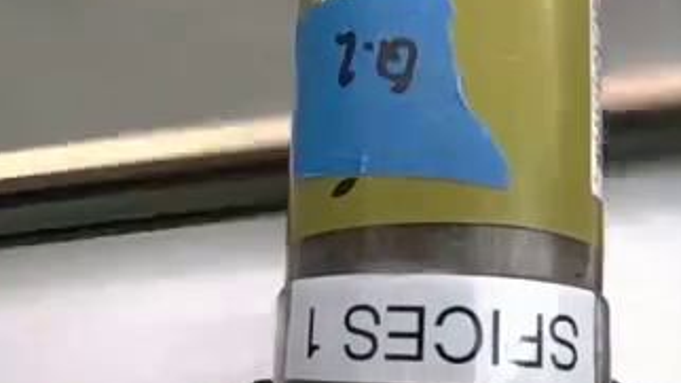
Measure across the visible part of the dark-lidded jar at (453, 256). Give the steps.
Physical span ≈ 4.1 cm
Opposite edges: (288, 249), (601, 263)
Span in pixels = √((601 − 288)² + (263 − 249)²) = 313 px
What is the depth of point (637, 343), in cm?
23.4
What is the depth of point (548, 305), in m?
0.083
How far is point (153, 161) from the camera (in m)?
0.265
